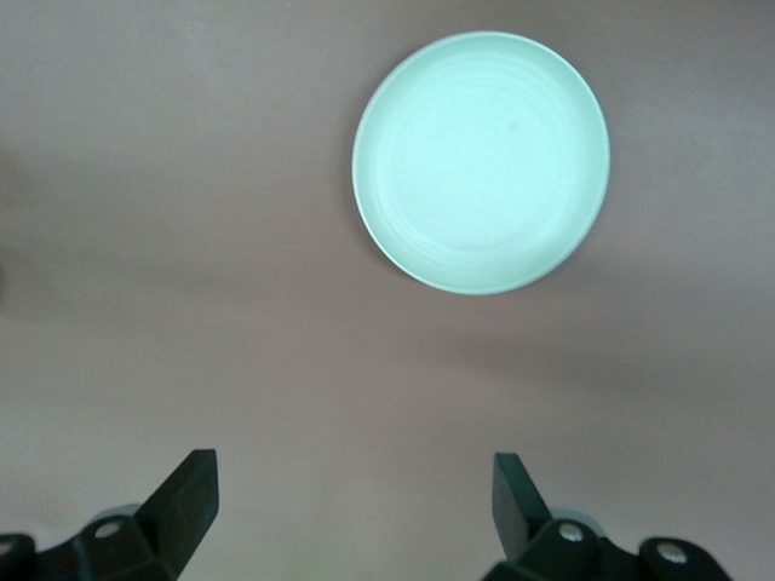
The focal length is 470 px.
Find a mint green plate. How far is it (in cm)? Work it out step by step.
Location: (482, 156)
Edges: (480, 32), (480, 293)
Apparent size = 293 − 32 = 261 px
Physical size ≈ 22.8 cm
Distance from the camera = focal length × physical size / apparent size = 470 × 22.8 / 261 = 41.1 cm
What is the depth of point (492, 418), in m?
0.51
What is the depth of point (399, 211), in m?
0.45
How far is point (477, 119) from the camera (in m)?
0.42
